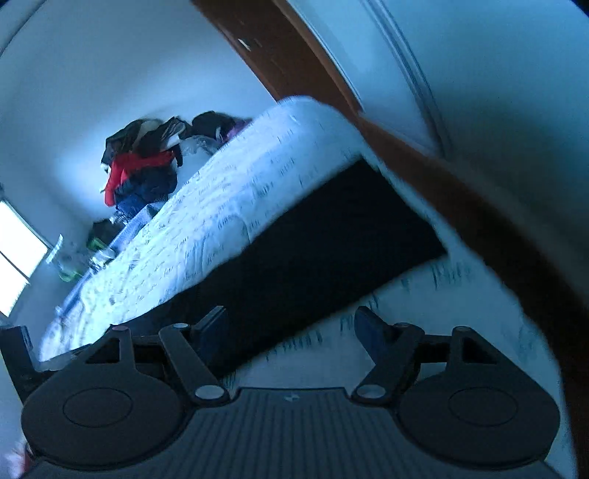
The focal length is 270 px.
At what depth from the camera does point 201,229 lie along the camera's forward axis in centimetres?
47.1

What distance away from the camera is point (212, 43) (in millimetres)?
1931

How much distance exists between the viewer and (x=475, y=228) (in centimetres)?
76.8

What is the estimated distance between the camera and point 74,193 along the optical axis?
2.460 meters

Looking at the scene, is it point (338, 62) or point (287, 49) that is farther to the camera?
point (287, 49)

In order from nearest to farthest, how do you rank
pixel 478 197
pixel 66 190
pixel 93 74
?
1. pixel 478 197
2. pixel 93 74
3. pixel 66 190

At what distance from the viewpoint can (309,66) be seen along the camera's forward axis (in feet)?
6.775

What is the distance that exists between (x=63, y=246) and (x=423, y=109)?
3323 mm

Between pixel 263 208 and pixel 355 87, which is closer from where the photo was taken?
pixel 263 208

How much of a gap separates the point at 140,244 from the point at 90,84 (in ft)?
8.243

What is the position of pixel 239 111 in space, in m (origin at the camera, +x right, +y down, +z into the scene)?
(-0.514, -1.336, 2.378)

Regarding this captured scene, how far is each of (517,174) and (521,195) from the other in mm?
68

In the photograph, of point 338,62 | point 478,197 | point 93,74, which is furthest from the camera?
point 93,74

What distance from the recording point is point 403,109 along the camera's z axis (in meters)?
0.915

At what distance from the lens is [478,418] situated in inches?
1.61

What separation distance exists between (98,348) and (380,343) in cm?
10.2

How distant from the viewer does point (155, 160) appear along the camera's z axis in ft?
6.650

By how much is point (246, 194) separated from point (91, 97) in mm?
2874

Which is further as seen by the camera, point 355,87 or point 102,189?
point 102,189

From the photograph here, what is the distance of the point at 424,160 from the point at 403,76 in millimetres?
359

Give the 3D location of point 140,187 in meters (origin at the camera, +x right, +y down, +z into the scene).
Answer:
(-1.216, -0.497, 1.922)

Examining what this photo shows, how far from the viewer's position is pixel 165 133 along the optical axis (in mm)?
2136

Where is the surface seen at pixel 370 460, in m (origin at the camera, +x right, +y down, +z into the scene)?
(0.014, 0.037, 0.037)
